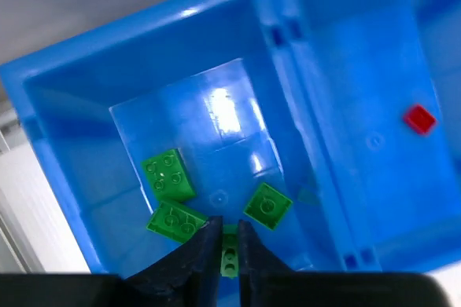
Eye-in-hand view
**Question:** Starting at the tiny green brick @ 267,206 and applying the offset to the red lego @ 418,118 twice, on which side of the red lego @ 418,118 do you land, left or right?
(A) right (B) left
**Answer:** A

**Question:** If the robot clears objects from left to right in the image, which does it pick first, the red lego @ 418,118 or the tiny green brick @ 267,206?
(A) the red lego (B) the tiny green brick
**Answer:** B

